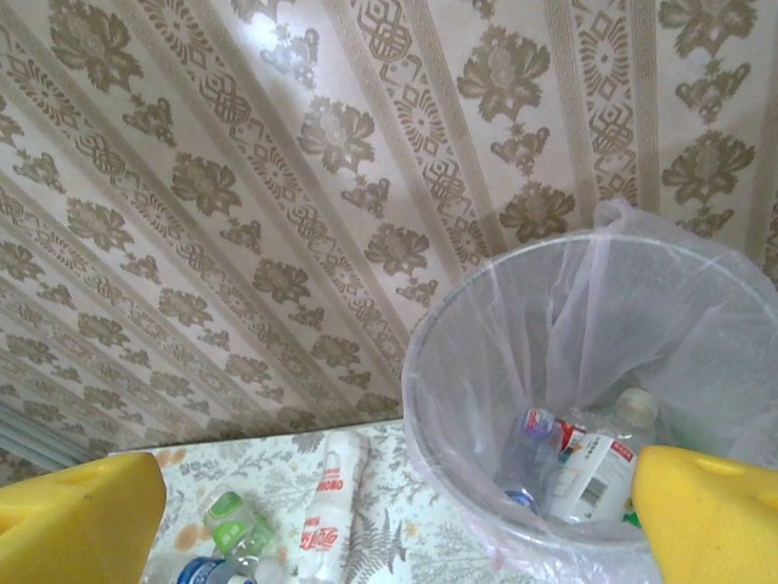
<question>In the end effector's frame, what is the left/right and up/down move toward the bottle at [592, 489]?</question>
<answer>188 mm right / 282 mm down</answer>
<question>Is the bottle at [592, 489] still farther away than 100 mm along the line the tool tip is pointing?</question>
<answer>Yes</answer>
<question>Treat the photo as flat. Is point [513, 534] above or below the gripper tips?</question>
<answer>Below</answer>
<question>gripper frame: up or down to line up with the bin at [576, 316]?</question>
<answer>Down</answer>
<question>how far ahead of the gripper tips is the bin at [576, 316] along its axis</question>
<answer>Approximately 347 mm</answer>
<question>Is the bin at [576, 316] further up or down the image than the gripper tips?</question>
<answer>Up</answer>
